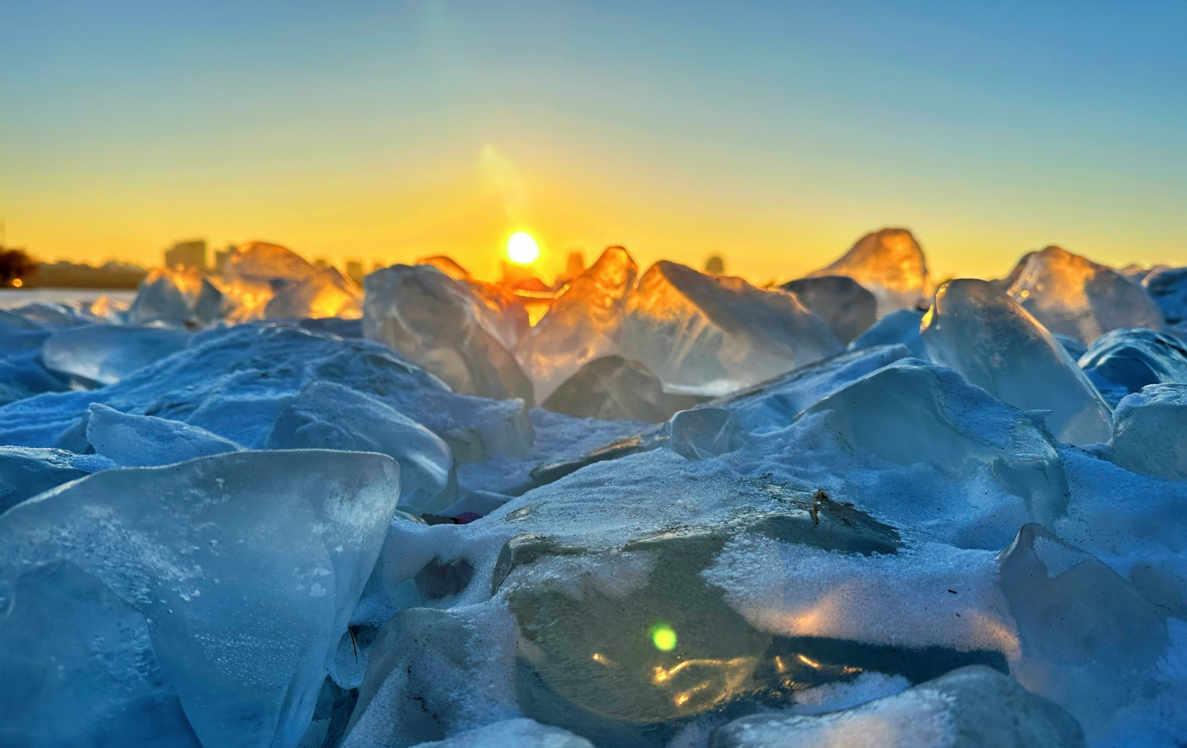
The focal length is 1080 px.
real length of the ice shard at (717, 331): 0.38 m
range to the ice chunk at (947, 431): 1.08 m
lens-to-ice shard at (717, 331) distance: 1.91 m
3D distance between the ice shard at (717, 331) and the ice chunk at (947, 431): 0.85 m
